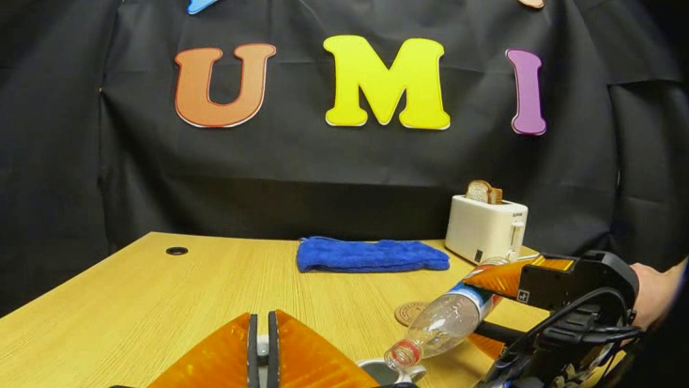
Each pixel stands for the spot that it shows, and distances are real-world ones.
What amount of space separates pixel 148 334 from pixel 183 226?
1.816 ft

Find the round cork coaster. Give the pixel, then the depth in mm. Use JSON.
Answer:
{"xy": [410, 311], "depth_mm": 434}

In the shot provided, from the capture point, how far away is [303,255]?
61.8 centimetres

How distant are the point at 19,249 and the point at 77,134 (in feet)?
1.37

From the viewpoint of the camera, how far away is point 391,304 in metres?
0.46

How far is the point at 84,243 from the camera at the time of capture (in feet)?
2.02

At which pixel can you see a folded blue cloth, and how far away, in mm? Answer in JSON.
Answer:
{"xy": [372, 254], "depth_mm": 634}

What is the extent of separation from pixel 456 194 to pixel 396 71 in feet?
1.32

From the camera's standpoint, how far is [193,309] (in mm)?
364

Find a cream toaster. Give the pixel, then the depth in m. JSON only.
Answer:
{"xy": [486, 227], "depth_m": 0.604}

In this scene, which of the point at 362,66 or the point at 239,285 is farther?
the point at 362,66

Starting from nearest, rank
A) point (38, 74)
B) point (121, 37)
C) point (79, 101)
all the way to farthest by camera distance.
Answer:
point (38, 74) → point (79, 101) → point (121, 37)

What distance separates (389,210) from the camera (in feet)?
2.58

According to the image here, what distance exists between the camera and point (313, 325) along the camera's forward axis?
1.246 ft

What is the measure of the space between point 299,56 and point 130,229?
2.587 feet

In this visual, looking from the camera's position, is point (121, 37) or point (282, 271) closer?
point (282, 271)

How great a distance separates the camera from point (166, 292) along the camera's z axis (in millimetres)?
394

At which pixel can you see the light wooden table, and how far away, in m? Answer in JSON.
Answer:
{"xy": [110, 318], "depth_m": 0.278}

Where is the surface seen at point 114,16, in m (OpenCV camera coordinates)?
(-0.731, -0.726, 0.630)

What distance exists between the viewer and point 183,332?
0.997ft

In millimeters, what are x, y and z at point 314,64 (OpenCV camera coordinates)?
(-63, -405, 758)
